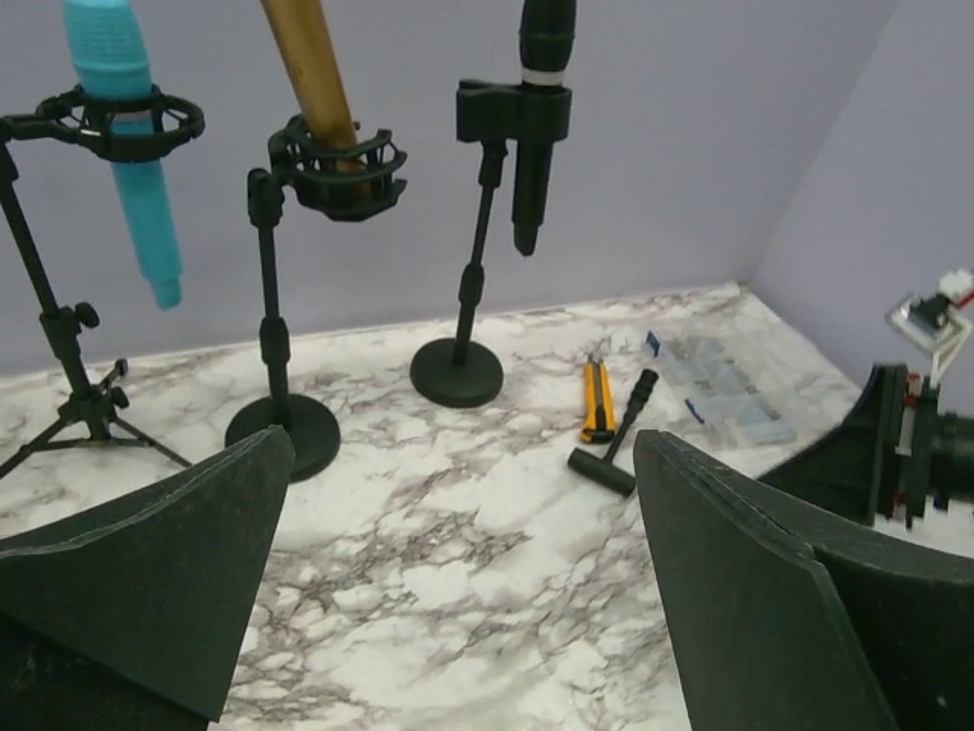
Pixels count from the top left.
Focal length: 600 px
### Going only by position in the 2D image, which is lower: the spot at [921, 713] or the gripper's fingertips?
The spot at [921, 713] is lower in the 2D image.

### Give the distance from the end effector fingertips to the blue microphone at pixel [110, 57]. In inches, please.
Estimated at 16 in.

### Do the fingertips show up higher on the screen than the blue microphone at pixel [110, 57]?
No.

